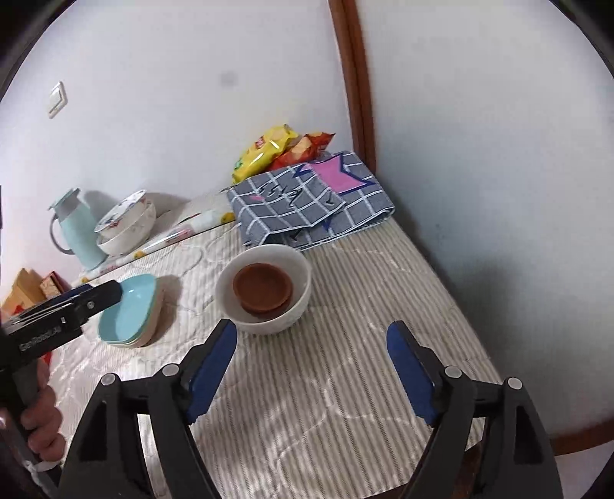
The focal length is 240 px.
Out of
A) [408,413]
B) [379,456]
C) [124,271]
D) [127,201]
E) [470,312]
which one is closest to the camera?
[379,456]

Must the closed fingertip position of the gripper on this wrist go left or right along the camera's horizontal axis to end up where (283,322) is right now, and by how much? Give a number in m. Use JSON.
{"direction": "left", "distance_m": 0.032}

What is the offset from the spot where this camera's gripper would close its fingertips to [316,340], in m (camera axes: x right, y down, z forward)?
(0.004, 0.059, 0.147)

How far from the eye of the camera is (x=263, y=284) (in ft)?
0.945

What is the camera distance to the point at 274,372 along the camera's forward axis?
25.6cm

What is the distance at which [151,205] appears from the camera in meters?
0.476

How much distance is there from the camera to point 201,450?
0.622 ft

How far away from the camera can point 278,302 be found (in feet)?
0.886

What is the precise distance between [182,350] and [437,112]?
556 mm

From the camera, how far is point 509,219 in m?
0.246

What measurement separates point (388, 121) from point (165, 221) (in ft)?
2.059

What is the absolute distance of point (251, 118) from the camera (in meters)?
0.510

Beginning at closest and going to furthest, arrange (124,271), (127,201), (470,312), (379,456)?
(379,456)
(470,312)
(124,271)
(127,201)

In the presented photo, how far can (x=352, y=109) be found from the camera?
1.746 ft

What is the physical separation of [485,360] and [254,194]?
0.453 m

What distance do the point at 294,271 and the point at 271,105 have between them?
46.1 cm

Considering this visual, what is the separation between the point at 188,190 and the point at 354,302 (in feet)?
1.814

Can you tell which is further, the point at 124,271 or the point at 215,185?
the point at 215,185

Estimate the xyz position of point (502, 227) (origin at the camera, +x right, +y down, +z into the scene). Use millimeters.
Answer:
(282, -51, 263)

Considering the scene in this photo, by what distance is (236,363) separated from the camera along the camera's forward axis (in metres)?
0.267

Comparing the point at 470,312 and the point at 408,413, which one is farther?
the point at 470,312

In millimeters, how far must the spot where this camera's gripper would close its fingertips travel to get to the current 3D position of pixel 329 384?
148

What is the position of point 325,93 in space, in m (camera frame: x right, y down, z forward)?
(0.035, -0.443, 0.510)

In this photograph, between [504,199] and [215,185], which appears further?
[215,185]

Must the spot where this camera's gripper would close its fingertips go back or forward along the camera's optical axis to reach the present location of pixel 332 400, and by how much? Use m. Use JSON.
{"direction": "forward", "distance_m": 0.094}

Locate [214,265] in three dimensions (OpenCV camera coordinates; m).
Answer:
(-0.173, 0.006, 0.395)

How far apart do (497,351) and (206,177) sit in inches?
31.47
